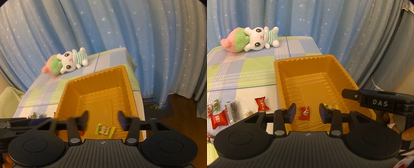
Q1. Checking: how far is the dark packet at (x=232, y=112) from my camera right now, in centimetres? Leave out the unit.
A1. 19.9

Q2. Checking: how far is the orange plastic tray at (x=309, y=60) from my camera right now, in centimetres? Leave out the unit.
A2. 32.4

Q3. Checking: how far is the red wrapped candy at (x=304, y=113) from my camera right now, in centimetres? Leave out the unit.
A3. 24.0

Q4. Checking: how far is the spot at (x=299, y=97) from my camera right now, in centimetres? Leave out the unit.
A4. 28.9

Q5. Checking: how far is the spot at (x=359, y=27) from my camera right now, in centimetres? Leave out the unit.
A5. 71.8

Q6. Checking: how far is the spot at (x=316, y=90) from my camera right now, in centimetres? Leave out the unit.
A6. 31.5

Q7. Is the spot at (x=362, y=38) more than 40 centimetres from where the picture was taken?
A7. Yep.

